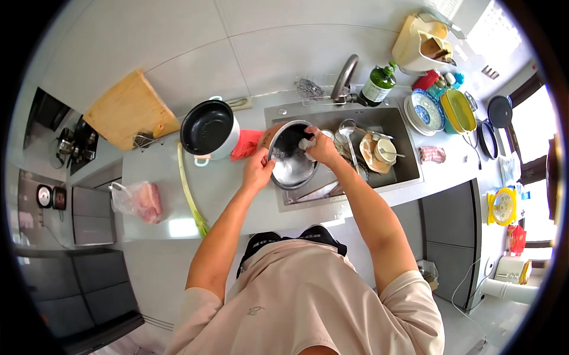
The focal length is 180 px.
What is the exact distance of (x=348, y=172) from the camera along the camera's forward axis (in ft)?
1.41

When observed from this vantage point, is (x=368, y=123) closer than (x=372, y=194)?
No

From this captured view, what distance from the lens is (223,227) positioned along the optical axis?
377mm

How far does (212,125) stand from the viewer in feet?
2.29

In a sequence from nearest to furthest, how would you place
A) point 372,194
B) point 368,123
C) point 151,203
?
point 372,194
point 151,203
point 368,123

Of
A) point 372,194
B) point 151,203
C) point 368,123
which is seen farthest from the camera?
point 368,123

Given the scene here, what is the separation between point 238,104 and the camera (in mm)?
723

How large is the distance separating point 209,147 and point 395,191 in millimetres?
780

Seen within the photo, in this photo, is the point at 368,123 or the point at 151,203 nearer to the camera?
the point at 151,203

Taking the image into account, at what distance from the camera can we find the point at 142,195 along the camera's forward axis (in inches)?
24.24

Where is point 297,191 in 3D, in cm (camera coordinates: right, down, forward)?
(6.7, 5.9, 87.8)

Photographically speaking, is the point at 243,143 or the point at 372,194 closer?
the point at 372,194

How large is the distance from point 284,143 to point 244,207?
31.1 centimetres

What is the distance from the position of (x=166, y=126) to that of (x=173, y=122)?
4.5 centimetres

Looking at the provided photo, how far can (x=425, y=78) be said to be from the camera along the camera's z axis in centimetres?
61.9

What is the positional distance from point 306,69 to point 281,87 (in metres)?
0.14

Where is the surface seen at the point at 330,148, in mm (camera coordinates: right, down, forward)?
(130, -86, 489)

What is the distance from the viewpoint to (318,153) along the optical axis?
50.2cm

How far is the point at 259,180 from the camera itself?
46.3cm

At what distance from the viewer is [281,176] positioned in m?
0.66

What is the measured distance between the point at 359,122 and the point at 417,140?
354 mm

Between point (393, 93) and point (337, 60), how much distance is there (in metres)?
0.36

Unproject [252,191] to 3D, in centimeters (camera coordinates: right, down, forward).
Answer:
(-7.9, 3.1, 45.3)
